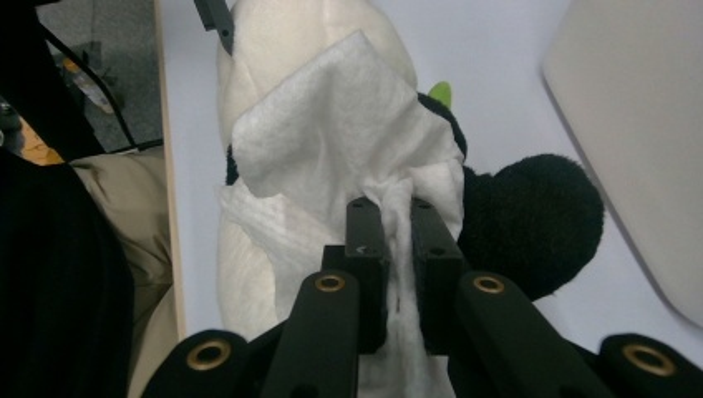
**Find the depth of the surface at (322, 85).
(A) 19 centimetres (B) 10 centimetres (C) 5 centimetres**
(B) 10 centimetres

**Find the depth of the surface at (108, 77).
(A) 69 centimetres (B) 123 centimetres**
(B) 123 centimetres

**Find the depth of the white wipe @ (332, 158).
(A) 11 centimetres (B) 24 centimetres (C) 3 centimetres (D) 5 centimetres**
(A) 11 centimetres

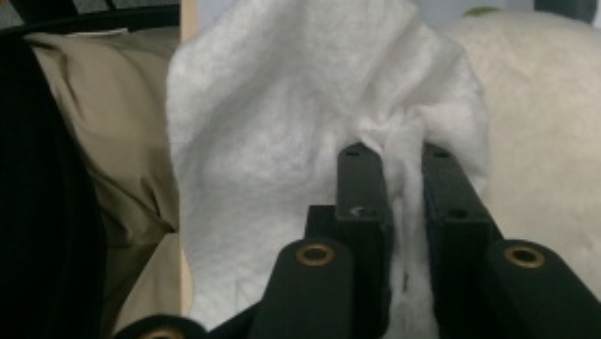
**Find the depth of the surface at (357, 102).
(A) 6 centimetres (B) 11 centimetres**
(B) 11 centimetres

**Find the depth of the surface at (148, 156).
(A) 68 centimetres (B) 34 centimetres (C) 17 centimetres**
(B) 34 centimetres

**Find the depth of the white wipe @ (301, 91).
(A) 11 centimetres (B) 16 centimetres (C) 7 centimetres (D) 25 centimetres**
(A) 11 centimetres

